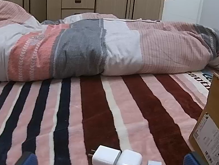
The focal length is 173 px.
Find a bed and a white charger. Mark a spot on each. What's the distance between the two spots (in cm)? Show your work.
Bed: at (44, 126), depth ≈ 38.4 cm
White charger: at (106, 157), depth ≈ 30.8 cm
Offset in the image plane ≈ 15.5 cm
Depth offset = 38.4 − 30.8 = 7.6 cm
Distance = √(offset in the image plane² + depth offset²) = √(15.5² + 7.6²) = 17.3 cm
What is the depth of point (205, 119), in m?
0.308
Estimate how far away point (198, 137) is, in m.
0.334
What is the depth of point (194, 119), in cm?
42.1
